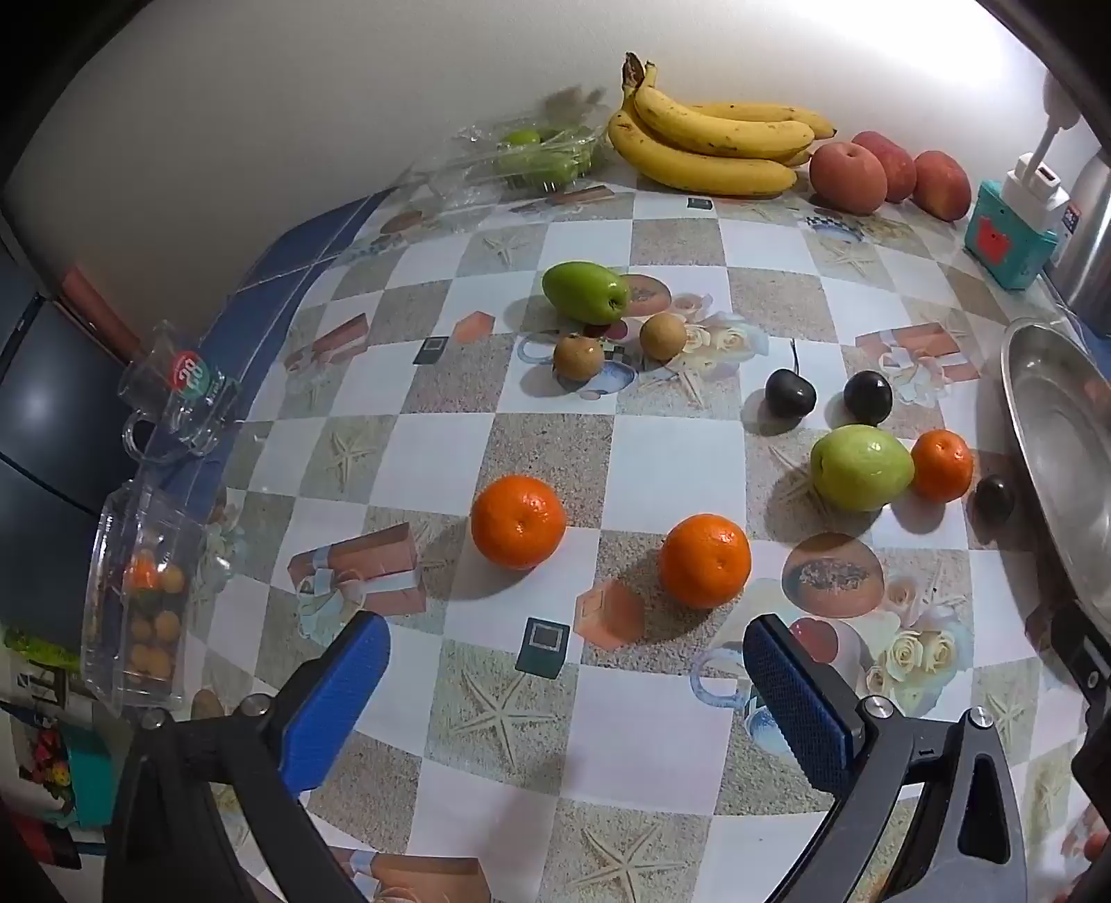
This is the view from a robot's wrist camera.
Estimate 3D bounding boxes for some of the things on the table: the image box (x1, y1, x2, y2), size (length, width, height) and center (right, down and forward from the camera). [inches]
1. green pear: [810, 424, 914, 511]; [2.1, 1.3, 1.3]; [5.3, 0.3, 6.1] in
2. dark cherry: [765, 339, 817, 420]; [1.3, 1.0, 0.7]; [4.5, -1.3, 7.6] in

